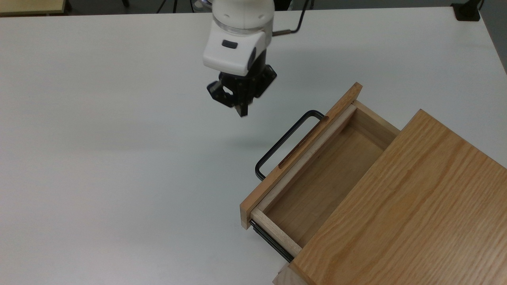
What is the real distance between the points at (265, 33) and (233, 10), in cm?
6.0
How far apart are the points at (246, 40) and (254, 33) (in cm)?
1.6
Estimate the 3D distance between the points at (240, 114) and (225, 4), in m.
0.26
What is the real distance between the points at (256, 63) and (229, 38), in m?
0.07
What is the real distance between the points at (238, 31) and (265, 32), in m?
0.04
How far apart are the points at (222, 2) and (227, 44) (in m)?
0.05
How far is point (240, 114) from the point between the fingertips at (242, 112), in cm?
1.1
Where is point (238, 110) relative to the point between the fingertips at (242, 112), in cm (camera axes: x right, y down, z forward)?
-0.7, -0.1, -2.1
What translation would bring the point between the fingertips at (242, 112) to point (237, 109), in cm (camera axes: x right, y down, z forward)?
-0.9, -0.3, -2.5
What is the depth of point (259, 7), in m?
0.46
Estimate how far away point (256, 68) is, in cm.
55.1
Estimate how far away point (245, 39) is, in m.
0.48
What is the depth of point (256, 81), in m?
0.60
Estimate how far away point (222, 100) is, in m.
0.61
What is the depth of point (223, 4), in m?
0.46
